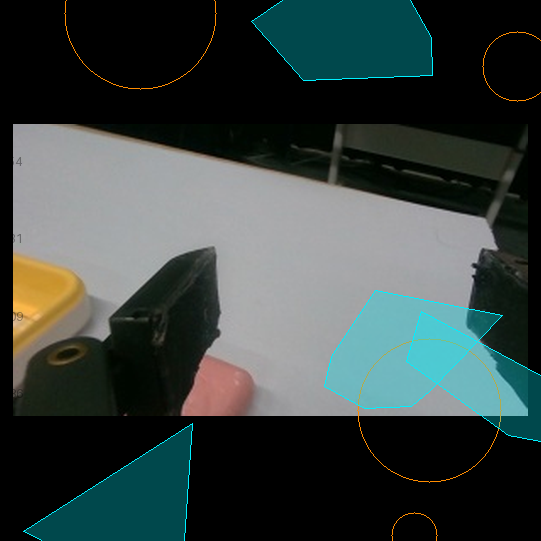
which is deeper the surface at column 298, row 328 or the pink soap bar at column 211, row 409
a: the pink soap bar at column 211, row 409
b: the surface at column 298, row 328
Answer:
b
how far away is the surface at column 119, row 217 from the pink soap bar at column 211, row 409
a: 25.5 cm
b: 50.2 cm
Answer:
a
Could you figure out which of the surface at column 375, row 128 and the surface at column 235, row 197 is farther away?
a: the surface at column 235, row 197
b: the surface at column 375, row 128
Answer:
b
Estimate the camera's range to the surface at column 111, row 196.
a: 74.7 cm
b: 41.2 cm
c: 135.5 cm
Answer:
b
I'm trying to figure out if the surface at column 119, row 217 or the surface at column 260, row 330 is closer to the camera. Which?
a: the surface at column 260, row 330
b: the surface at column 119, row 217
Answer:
a
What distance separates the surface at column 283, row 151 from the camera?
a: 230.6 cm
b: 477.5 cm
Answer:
a
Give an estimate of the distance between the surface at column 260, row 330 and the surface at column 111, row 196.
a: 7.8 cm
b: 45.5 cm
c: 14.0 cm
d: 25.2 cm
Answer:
d
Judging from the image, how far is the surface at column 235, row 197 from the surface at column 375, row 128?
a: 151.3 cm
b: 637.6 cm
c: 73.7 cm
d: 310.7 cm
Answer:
a
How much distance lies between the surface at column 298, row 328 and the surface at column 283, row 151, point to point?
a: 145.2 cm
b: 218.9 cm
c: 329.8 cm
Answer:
b
